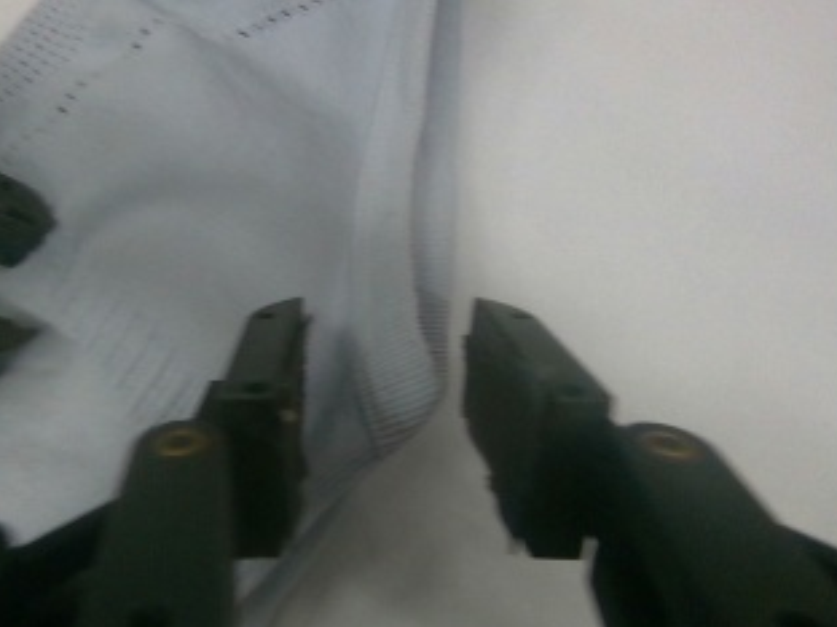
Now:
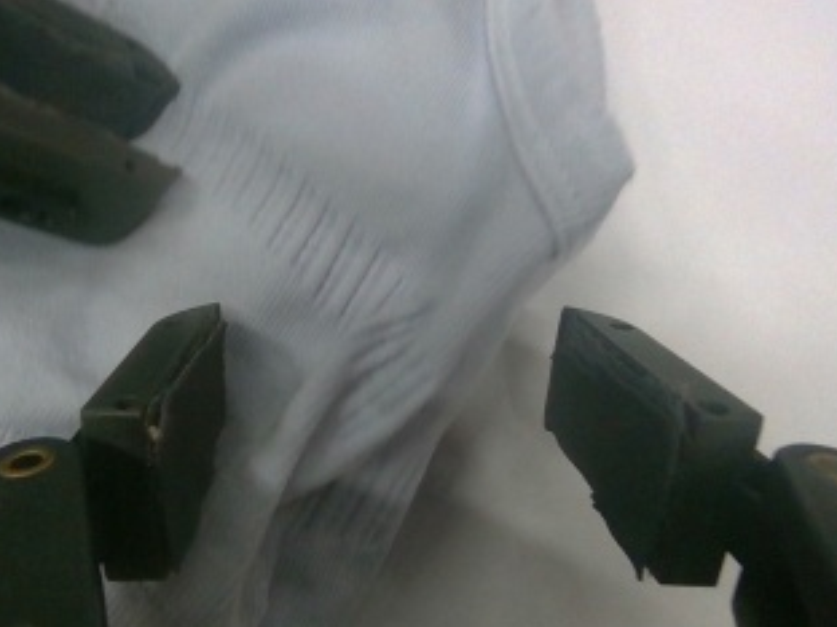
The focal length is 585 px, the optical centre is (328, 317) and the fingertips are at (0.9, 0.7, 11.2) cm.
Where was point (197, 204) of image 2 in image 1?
[66, 356]
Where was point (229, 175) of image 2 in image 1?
[103, 331]
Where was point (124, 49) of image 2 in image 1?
out of view
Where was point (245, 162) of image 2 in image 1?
[120, 321]
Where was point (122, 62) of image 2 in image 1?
out of view
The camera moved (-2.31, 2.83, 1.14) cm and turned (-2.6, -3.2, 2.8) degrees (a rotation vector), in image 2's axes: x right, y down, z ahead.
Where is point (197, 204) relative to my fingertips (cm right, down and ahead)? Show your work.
In image 1: (66, 356)
Lens distortion: small
Without the rotation = (66, 356) rotated by (2.6, 3.2, -2.8) degrees = (106, 340)
Parallax in y = 340 - 204 = 136 px
Pixels from centre = 340 - 317 = 23 px
Depth = (focal length * move down - pixels from centre * move ahead) / parallax = (585 * 2.83 - 23 * 1.14) / 136 = (1655.55 - 26.22) / 136 = 1629.33 / 136 = 12.0 cm
Right of the camera = (x - centre x) * depth / focal length = (197 - 328) * 12.0 / 585 = -2.7 cm
Down from the camera = (y - centre y) * depth / focal length = (204 - 317) * 12.0 / 585 = -2.3 cm
From the fingertips = (right, down, depth) - fingertips = (-2.7, -2.3, 12.0) - (0.9, 0.7, 11.2) = (-3.6, -3.0, 0.8) cm
Between the fingers? no
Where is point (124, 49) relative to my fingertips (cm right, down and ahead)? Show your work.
In image 1: out of view, so can't triangulate
Depth by eye ~ 12.8 cm
Right of the camera = (x - centre x) * depth / focal length = (124 - 328) * 12.8 / 585 = -4.5 cm
Down from the camera = (y - centre y) * depth / focal length = (49 - 317) * 12.8 / 585 = -5.9 cm
From the fingertips = (right, down, depth) - fingertips = (-4.5, -5.9, 12.8) - (0.9, 0.7, 11.2) = (-5.4, -6.6, 1.6) cm
Between the fingers? no
